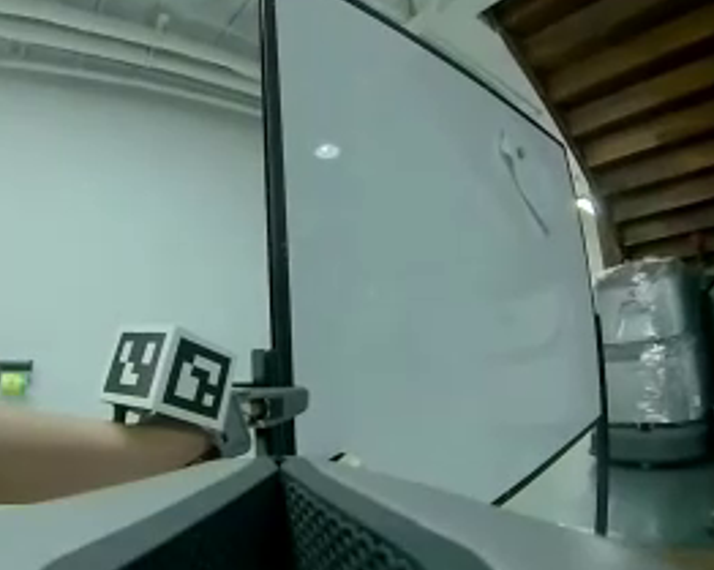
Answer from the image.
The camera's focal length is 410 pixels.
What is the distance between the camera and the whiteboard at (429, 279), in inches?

24.4 inches.

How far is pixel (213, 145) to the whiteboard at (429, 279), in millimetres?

2118 millimetres.

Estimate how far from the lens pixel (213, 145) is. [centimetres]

230.8 centimetres.

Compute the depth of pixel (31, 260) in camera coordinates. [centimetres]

153.6 centimetres.

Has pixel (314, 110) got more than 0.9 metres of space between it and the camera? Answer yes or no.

No.

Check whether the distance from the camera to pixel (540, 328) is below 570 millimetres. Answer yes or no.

No.

